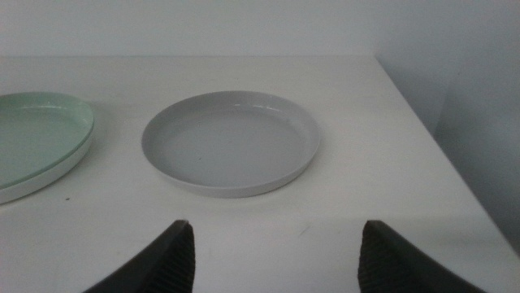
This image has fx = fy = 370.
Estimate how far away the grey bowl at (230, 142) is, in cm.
38.0
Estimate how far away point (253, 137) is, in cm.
41.6
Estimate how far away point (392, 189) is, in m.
0.349
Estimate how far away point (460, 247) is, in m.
0.293
